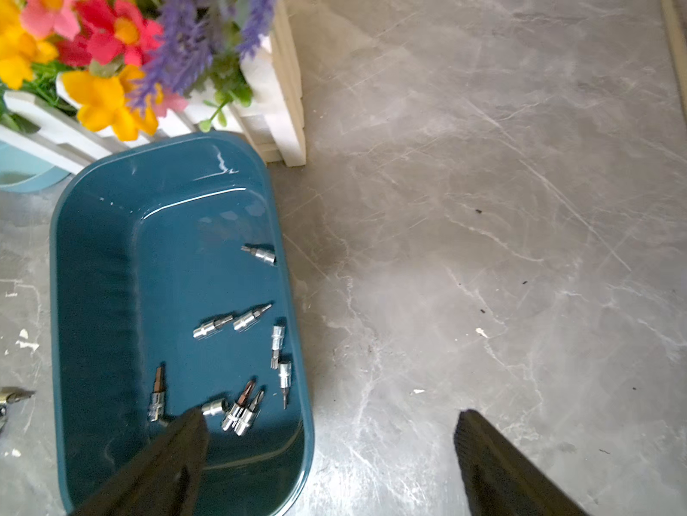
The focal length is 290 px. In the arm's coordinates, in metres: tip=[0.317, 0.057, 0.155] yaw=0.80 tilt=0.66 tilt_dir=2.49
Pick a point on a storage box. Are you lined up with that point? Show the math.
Storage box: at (95, 277)
Going straight down, the gripper lands at: (344, 361)
Error right in the picture ~ -0.197 m
Error up in the picture ~ 0.059 m
Picture right, in the arm's axes = (cos(yaw), sin(yaw)) = (cos(0.80), sin(0.80)) = (0.697, 0.717)
Picture up, in the arm's axes = (-sin(yaw), cos(yaw)) = (-0.717, 0.697)
Move = error right * picture right + error up * picture up = -0.197 * (0.697, 0.717) + 0.059 * (-0.717, 0.697) = (-0.180, -0.100) m
New position = tip + move = (0.317, 0.057) + (-0.180, -0.100) = (0.137, -0.043) m
Distance to move = sqrt((-0.180)**2 + (-0.100)**2) = 0.206 m
Lined up (within 0.02 m)? 0.206 >= 0.02, so no
